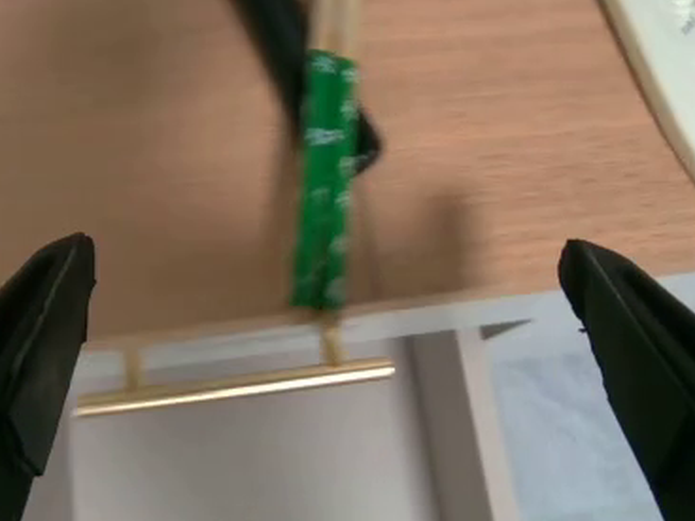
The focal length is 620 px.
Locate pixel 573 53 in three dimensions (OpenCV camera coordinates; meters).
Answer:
(0.072, -0.067, 0.207)

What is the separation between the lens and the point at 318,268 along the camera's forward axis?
16.5 centimetres

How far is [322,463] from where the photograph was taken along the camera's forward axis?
22.46 inches

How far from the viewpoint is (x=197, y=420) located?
0.561 m

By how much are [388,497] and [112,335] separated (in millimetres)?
465

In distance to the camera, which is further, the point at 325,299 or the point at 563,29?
the point at 563,29

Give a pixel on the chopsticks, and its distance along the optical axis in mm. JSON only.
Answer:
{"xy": [323, 197], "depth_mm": 168}

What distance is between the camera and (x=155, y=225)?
173 millimetres

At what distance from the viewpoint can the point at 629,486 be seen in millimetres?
946

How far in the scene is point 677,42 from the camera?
203mm

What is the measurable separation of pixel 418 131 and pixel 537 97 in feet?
0.133

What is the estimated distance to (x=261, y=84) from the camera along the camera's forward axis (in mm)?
190

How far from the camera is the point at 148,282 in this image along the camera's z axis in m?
0.169

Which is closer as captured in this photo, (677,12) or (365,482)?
(677,12)

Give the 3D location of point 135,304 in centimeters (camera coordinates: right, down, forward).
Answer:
(-5.9, 1.2, 16.7)

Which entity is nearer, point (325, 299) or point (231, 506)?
point (325, 299)

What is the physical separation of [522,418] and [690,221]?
815 mm

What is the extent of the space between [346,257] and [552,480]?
2.880ft
